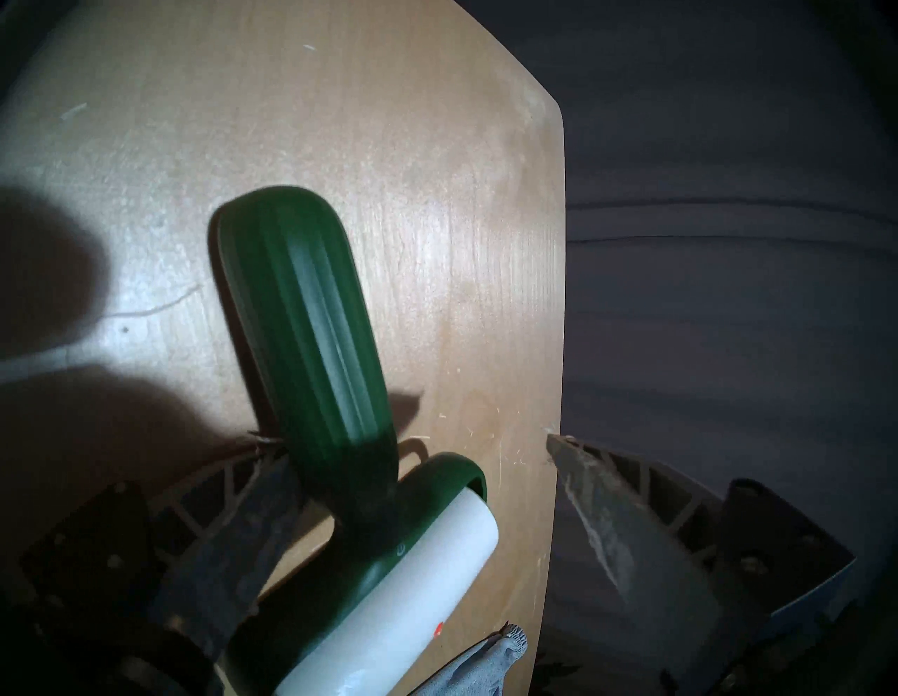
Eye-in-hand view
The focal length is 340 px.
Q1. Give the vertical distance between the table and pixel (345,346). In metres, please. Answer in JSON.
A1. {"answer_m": 0.03}

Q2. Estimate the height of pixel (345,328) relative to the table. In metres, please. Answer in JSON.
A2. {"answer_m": 0.03}

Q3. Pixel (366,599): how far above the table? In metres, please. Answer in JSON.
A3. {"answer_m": 0.03}

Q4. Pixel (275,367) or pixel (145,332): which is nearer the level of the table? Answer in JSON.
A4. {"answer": "pixel (145,332)"}

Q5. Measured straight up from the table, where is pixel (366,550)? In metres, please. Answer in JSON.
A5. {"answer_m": 0.03}

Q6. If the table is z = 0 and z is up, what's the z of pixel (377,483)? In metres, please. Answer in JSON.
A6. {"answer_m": 0.03}

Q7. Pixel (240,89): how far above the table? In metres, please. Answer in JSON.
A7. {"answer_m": 0.00}

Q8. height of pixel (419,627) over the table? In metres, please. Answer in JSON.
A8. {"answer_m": 0.04}

